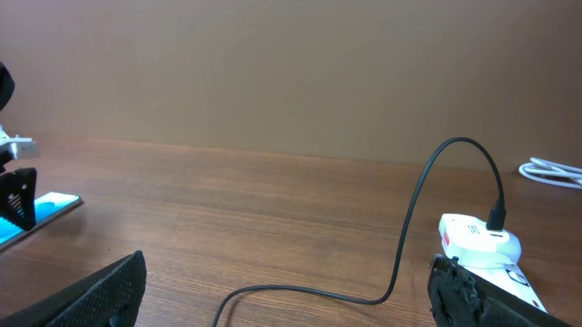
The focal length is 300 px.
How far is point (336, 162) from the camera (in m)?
0.610
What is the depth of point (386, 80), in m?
0.543
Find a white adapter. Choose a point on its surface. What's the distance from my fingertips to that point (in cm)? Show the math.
Where the fingertips would meet: pixel (287, 270), depth ≈ 9.5 cm
White adapter: pixel (486, 249), depth ≈ 29.9 cm
Forward = object depth - fingertip depth = 29.9 - 9.5 = 20.4 cm
Right of the fingertips ≈ 20.3 cm
Down from the fingertips ≈ 5.4 cm
Distance = sqrt(forward^2 + right^2 + down^2) = sqrt(20.4^2 + 20.3^2 + 5.4^2) = 29.3 cm
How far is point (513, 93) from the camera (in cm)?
50.9
